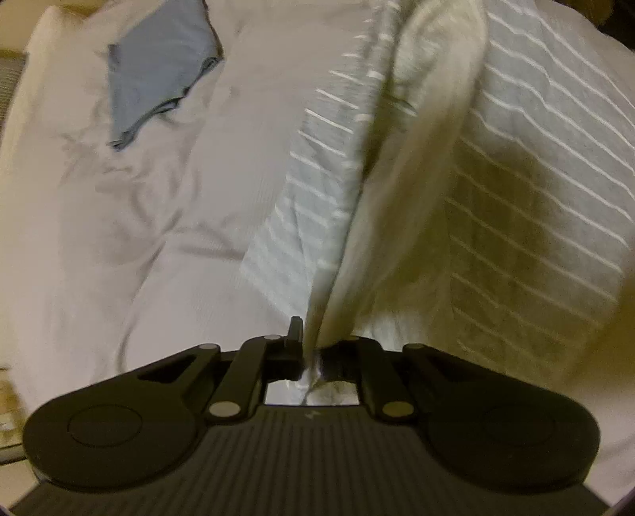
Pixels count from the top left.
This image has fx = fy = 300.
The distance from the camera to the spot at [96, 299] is 12.2 in.
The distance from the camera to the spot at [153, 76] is 12.1 in.
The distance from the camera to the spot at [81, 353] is 12.9 in.
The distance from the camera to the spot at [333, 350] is 4.0 in.
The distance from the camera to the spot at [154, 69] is 12.0 in.
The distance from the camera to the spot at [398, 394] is 2.6 in.
